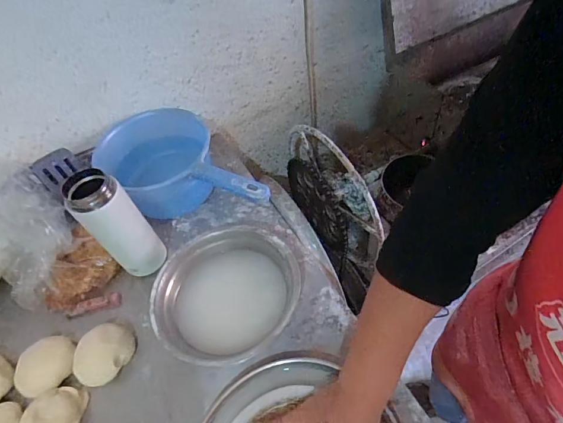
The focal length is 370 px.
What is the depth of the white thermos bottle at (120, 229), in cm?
50.9
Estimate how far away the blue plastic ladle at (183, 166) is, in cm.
61.1
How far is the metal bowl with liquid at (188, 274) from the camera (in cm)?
51.1
